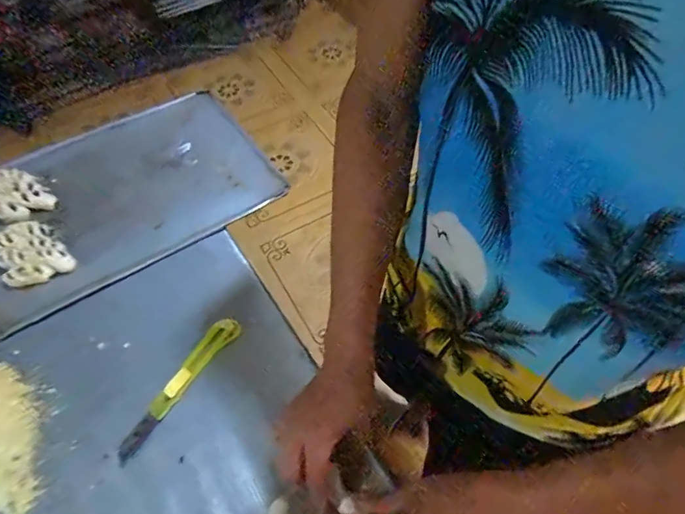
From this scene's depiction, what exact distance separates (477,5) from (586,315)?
0.218 m

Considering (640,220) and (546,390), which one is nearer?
(640,220)

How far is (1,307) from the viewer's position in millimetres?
537

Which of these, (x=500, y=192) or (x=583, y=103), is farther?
(x=500, y=192)

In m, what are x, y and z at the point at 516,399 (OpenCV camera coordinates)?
(0.177, 0.145, 0.451)

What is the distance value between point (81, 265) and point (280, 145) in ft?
4.207

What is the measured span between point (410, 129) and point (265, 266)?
42.95 inches

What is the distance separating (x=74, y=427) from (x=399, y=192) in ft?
1.482

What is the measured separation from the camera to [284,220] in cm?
152.4

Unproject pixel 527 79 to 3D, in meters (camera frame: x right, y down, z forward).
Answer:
(0.103, -0.100, 0.241)

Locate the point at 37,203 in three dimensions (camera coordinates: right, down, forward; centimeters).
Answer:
(-45.3, -8.0, 61.6)

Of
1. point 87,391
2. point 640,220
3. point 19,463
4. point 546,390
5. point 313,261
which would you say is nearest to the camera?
point 640,220

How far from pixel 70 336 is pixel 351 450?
0.371 metres

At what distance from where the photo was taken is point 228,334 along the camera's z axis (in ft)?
1.718

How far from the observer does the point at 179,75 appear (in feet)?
5.823

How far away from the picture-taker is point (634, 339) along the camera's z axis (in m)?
0.297

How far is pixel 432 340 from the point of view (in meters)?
0.479

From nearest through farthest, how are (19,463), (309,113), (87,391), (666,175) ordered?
1. (666,175)
2. (19,463)
3. (87,391)
4. (309,113)

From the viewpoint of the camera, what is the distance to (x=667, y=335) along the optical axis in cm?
27.8

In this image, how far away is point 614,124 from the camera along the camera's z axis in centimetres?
22.1

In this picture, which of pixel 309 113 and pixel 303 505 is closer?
pixel 303 505

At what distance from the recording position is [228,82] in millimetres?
1882

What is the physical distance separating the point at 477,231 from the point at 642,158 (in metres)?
0.134
